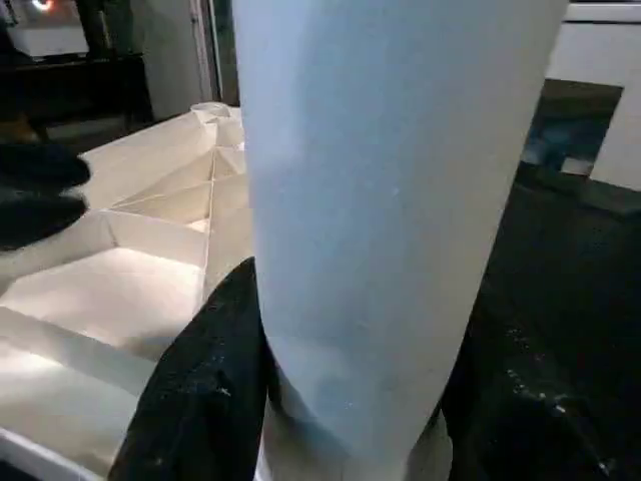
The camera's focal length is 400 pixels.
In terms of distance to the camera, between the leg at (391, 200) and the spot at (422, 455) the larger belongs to the spot at (422, 455).
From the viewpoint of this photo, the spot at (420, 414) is 7.1 cm away.
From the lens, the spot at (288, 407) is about 7.3 cm away.
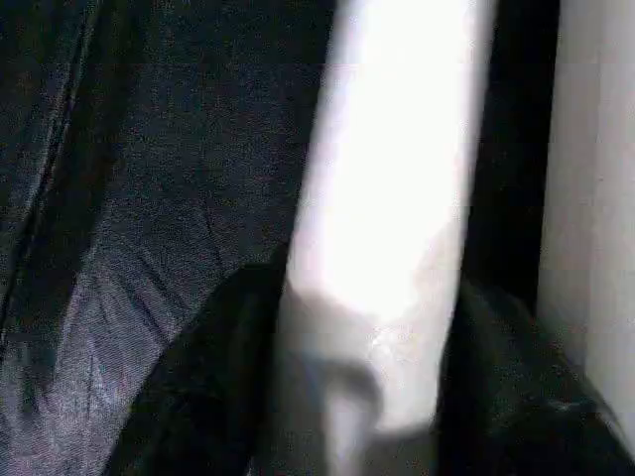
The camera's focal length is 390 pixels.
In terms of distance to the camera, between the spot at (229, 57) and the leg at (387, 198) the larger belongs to the spot at (229, 57).
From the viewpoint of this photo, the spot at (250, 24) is 13.7 cm away.
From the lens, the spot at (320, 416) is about 7.6 cm away.
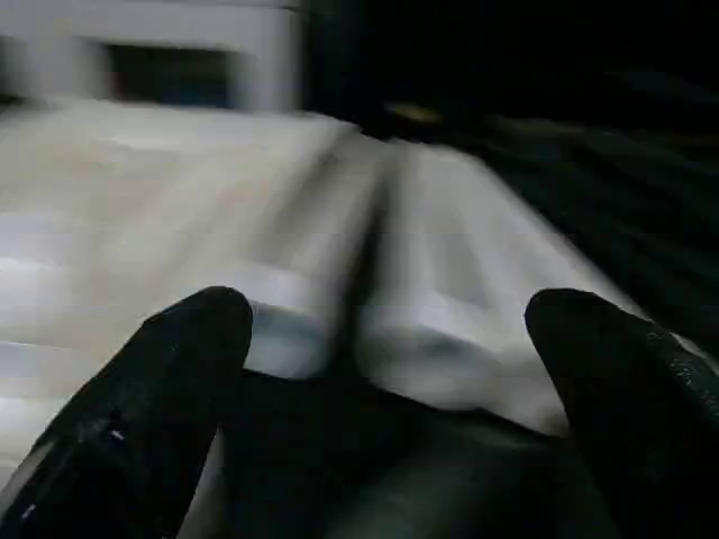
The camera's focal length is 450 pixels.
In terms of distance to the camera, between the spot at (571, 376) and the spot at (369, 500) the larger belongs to the spot at (369, 500).
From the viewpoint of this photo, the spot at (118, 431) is 5.7 cm away.
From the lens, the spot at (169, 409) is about 6.6 cm away.
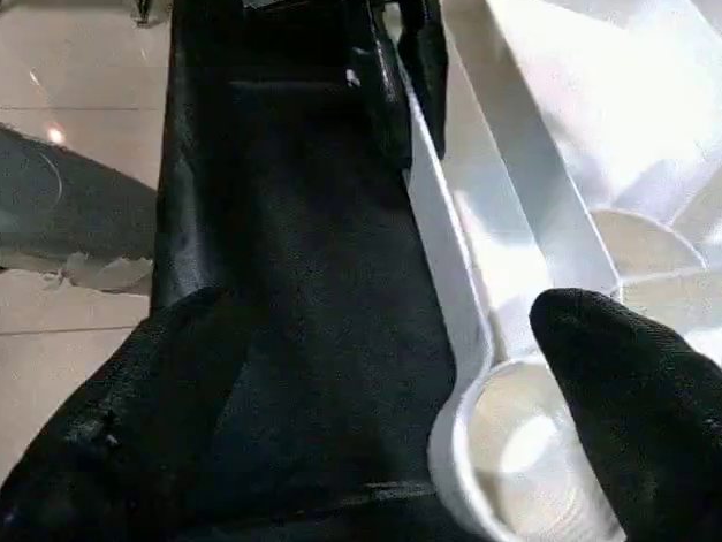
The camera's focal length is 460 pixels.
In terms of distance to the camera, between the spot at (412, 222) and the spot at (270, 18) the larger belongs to the spot at (270, 18).
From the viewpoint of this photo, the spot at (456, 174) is 23.6 cm away.
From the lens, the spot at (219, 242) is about 19.3 cm away.
